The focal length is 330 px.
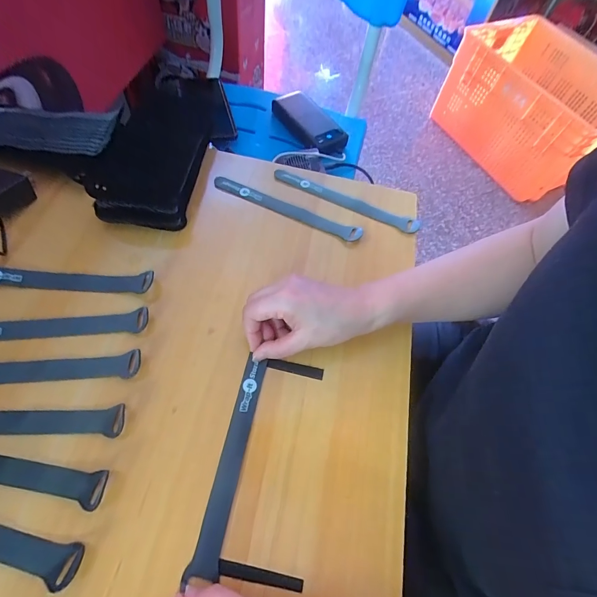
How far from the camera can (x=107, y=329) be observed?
1.099 feet

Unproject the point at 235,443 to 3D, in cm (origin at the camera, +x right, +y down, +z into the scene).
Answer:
(-5.5, 12.6, 29.1)

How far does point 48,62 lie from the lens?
0.678m

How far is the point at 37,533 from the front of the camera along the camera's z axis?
0.256 metres

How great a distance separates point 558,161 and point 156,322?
171.5 centimetres

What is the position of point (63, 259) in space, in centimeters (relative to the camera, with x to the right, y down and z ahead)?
(-26.2, -4.3, 37.2)

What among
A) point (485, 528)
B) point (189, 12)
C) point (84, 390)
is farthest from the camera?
point (189, 12)

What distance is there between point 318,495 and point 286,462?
0.037 metres

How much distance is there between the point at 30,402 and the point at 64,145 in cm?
34.9

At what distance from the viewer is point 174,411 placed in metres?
0.300

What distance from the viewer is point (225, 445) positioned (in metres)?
0.288

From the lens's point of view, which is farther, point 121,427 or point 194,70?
point 194,70

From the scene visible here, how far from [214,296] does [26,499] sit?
0.226 m

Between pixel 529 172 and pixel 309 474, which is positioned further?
pixel 529 172

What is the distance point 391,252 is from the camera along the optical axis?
42.3 centimetres

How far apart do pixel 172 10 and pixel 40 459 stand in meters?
1.426

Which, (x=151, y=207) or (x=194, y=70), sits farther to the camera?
(x=194, y=70)

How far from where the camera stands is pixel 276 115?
28.24 inches

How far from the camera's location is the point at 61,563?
0.799 ft

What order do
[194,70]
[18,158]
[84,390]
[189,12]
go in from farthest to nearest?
[194,70], [189,12], [18,158], [84,390]

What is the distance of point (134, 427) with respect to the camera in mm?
291

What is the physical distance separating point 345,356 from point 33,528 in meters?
0.288

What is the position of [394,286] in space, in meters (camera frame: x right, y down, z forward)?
(0.092, -0.012, 0.321)
